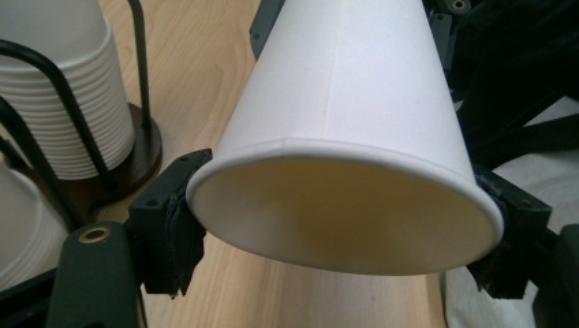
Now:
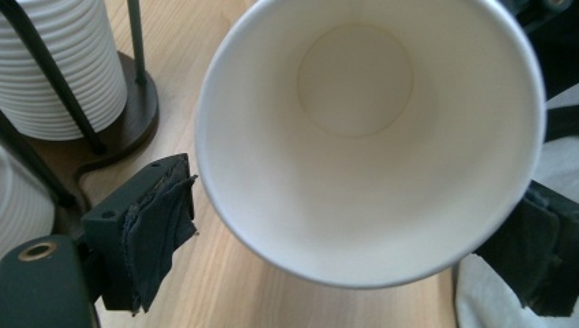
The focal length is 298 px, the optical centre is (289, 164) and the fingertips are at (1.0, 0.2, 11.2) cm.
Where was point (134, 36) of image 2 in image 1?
[142, 89]
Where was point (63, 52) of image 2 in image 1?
[87, 104]
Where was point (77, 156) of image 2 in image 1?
[91, 193]
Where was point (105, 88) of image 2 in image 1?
[118, 132]
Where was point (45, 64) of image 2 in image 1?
[74, 114]
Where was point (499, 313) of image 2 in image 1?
[485, 322]
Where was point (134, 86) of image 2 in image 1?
[140, 130]
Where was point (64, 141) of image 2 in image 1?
[82, 180]
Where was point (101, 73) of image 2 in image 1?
[115, 120]
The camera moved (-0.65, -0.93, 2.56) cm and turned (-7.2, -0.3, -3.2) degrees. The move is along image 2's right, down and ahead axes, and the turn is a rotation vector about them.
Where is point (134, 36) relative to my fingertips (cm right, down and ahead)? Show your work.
In image 1: (142, 89)
Lens distortion: small
With the camera's turn undone = (142, 89) rotated by (7.2, 0.3, 3.2) degrees = (143, 39)
Disparity in x = 143 - 134 = 9 px, too small to triangulate
Depth ≈ 19.2 cm
Right of the camera = (x - centre x) · depth / focal length = (134 - 289) · 19.2 / 298 = -10.0 cm
Down from the camera = (y - centre y) · depth / focal length = (36 - 164) · 19.2 / 298 = -8.2 cm
From the fingertips = (right, down, depth) - fingertips = (-10.0, -8.2, 19.2) - (1.0, 0.2, 11.2) = (-11.0, -8.4, 8.0) cm
Would the fingertips close on that exact spot? no
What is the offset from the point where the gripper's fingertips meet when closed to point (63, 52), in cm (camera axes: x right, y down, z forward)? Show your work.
In image 1: (87, 104)
Lens distortion: small
With the camera's turn undone = (87, 104) rotated by (7.2, 0.3, 3.2) degrees = (87, 52)
Disparity in x = 87 - 63 = 24 px
Pixels from centre = 87 - 289 = -202 px
Depth = (focal length · move right - pixels from centre · move ahead) / disparity = (298 · (-0.65) - (-202) · 2.56) / 24 = (-193.7 - (-517.12)) / 24 = 323.42 / 24 = 13.5 cm
Right of the camera ≈ -10.4 cm
Down from the camera ≈ -5.1 cm
From the fingertips = (right, down, depth) - fingertips = (-10.4, -5.1, 13.5) - (1.0, 0.2, 11.2) = (-11.4, -5.3, 2.3) cm
Would the fingertips close on that exact spot? no
